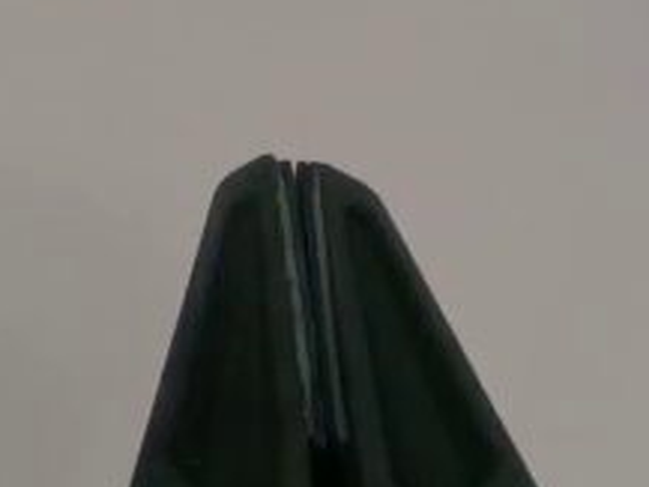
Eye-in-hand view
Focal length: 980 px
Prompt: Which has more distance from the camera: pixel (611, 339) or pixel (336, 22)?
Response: Pixel (336, 22).

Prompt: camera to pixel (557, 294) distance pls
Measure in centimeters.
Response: 37.7 cm.

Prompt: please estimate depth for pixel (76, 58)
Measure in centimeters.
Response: 43.5 cm.

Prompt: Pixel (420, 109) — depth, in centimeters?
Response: 43.8 cm.

